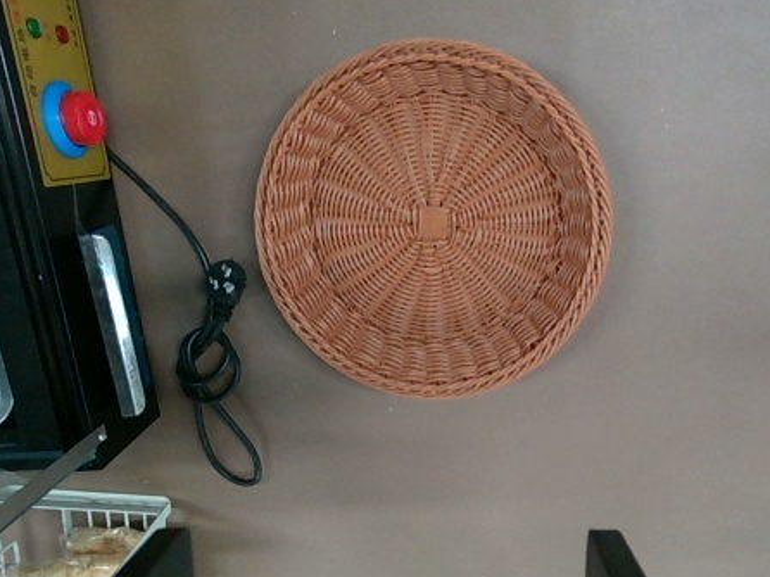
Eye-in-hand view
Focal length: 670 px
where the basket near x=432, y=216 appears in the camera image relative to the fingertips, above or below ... above
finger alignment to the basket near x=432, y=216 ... right: 0.004 metres, up: 0.075 metres
